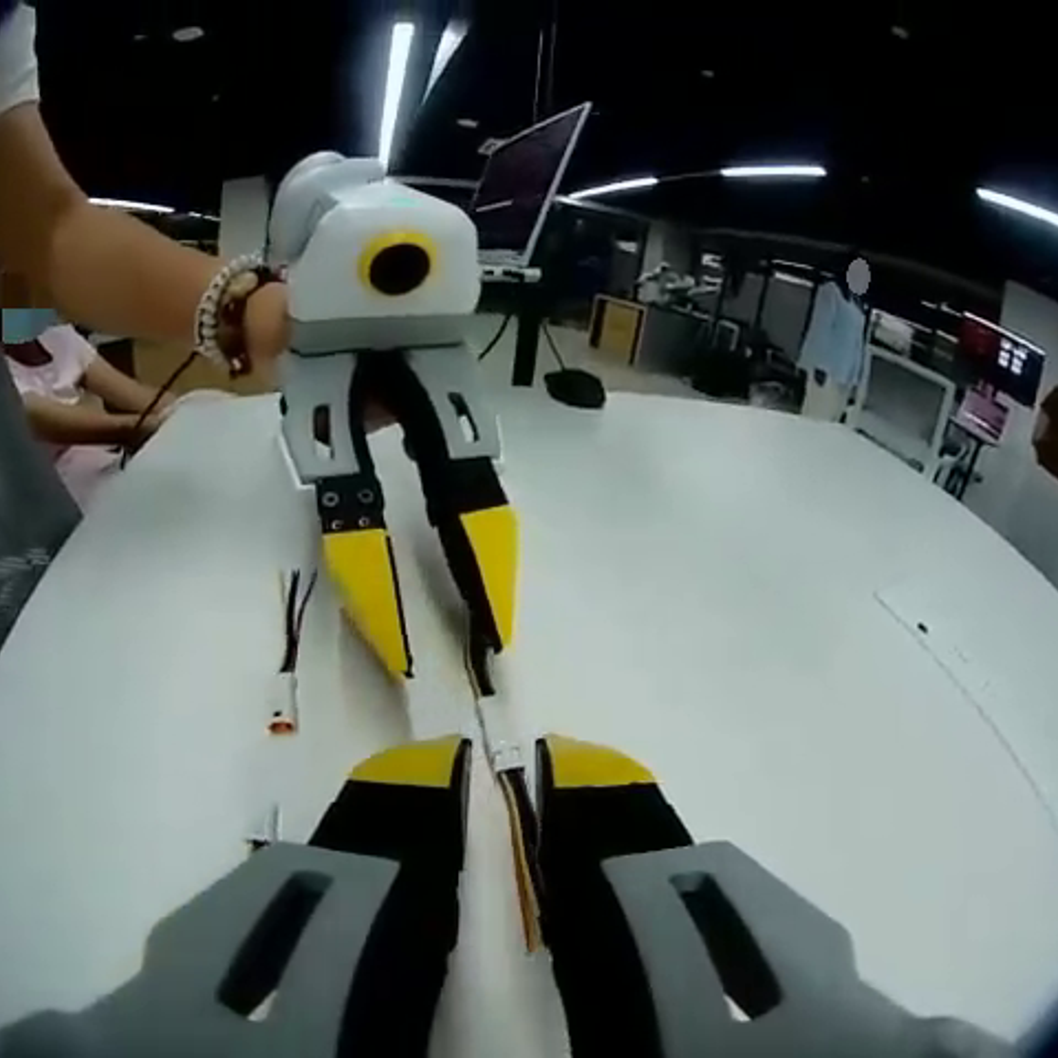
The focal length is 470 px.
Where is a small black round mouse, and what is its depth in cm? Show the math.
Pixel: (571, 386)
Opposite edges: (547, 389), (602, 389)
Span in pixels = 602 - 547 = 55 px
Actual span: about 6.7 cm
Distance = focal length * actual span / span in pixels = 470 * 6.7 / 55 = 57.3 cm
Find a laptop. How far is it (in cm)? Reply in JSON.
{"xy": [527, 166], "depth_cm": 49.4}
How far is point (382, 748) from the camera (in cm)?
15.5
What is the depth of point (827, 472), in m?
0.48
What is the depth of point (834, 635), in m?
0.22
